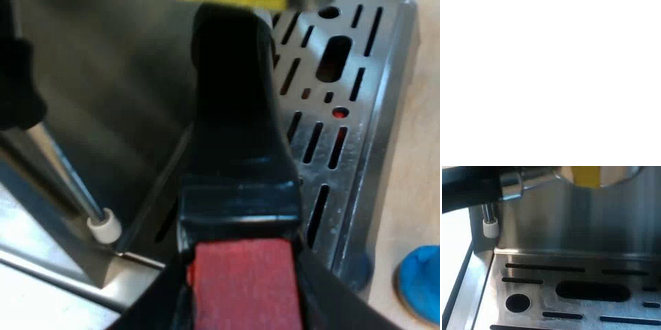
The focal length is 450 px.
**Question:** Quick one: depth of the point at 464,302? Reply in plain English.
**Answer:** Estimated at 358 mm.

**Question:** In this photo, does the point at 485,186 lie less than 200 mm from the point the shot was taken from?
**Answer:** No

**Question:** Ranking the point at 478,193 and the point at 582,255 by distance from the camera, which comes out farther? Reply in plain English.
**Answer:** The more distant is the point at 582,255.

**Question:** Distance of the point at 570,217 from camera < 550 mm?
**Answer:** Yes

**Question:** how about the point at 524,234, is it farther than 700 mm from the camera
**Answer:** No

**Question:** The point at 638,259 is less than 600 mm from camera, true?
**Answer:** Yes

